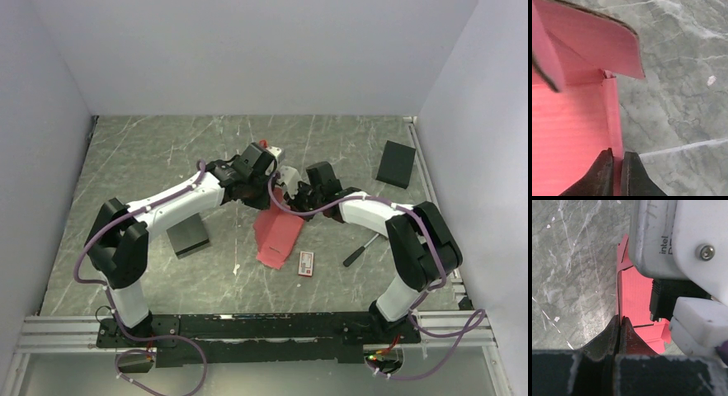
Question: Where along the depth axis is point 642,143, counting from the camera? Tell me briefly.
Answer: Roughly 17.7 centimeters.

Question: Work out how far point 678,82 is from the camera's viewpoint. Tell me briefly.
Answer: Depth: 17.6 centimeters.

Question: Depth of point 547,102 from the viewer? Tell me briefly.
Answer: About 17.2 centimeters from the camera.

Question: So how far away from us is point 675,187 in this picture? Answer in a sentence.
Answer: That's 18.0 centimeters.

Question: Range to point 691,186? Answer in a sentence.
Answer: Point 691,186 sits about 18.1 centimeters away.

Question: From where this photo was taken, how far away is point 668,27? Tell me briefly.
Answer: Maybe 17.4 centimeters.

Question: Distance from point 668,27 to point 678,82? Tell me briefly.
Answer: Around 3.0 centimeters, point to point.

